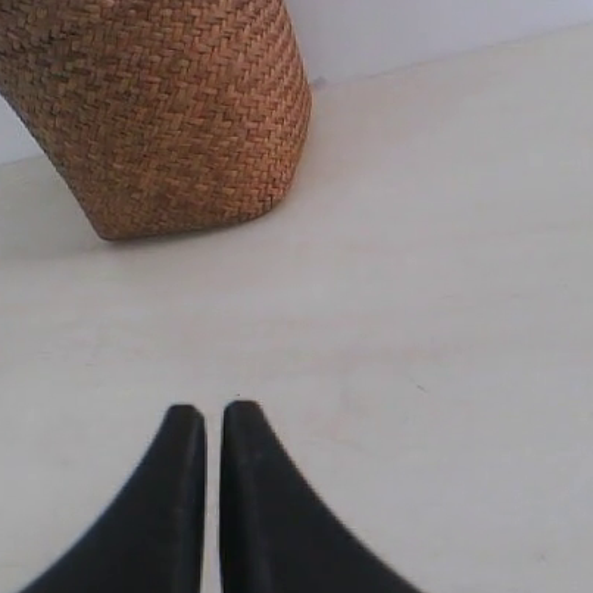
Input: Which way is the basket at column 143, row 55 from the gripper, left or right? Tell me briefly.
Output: The lateral correction needed for the basket at column 143, row 55 is to the left.
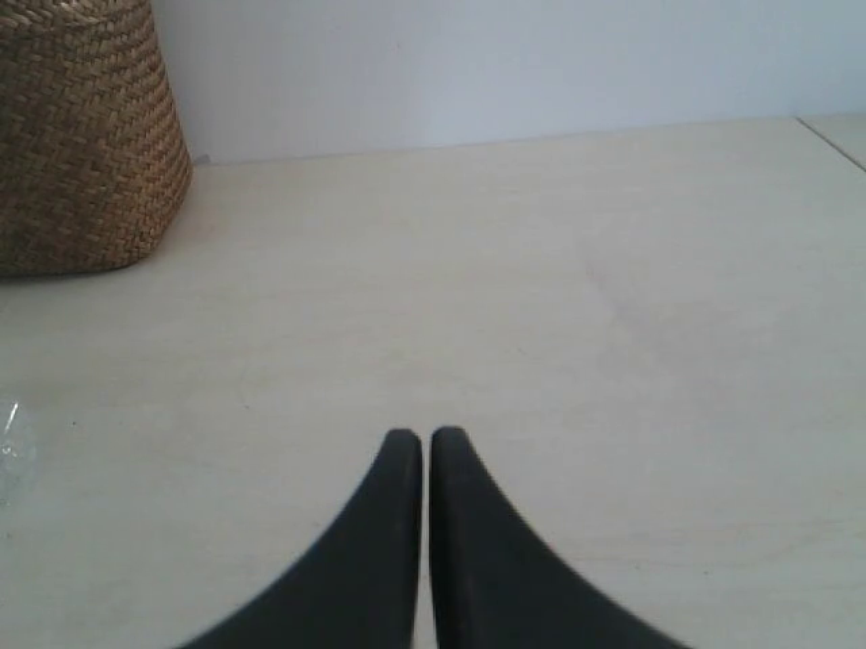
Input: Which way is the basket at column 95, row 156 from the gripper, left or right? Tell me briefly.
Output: The lateral correction needed for the basket at column 95, row 156 is to the left.
